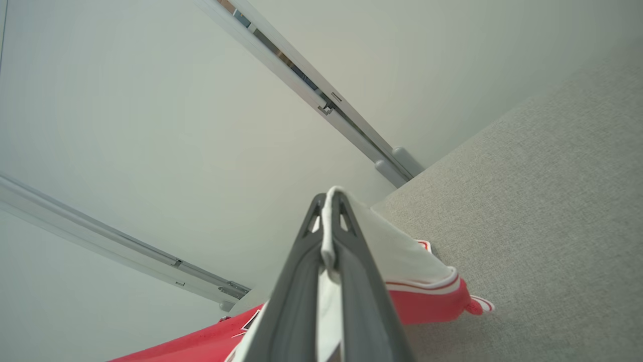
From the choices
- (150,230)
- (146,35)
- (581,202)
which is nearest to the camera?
(581,202)

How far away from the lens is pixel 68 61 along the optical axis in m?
0.639

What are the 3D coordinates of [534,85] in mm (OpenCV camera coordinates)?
(558, -248, 625)

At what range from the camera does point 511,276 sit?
0.246m

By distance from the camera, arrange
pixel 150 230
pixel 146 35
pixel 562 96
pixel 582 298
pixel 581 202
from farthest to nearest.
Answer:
pixel 150 230, pixel 146 35, pixel 562 96, pixel 581 202, pixel 582 298

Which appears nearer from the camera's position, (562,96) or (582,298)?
(582,298)

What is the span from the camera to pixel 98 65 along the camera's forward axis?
65.1 centimetres

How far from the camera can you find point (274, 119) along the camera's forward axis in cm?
74.5

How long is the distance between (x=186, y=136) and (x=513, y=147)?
0.835 metres

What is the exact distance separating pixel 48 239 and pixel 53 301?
22.5cm

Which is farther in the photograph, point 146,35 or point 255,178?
point 255,178

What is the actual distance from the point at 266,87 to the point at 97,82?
486 mm

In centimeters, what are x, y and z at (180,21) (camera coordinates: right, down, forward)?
(-34.9, -39.4, 59.9)

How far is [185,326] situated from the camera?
994 millimetres

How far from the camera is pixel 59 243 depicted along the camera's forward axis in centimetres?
86.8

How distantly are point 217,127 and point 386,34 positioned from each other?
1.780 ft

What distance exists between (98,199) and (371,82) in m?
1.100

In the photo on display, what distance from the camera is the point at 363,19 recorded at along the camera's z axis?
580 millimetres

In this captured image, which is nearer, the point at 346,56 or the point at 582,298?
the point at 582,298

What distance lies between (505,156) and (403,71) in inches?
15.54

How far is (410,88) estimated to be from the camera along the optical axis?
2.190 feet

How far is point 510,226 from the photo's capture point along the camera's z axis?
0.277 m

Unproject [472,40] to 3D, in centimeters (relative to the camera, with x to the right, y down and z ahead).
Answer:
(36.5, -33.7, 58.2)
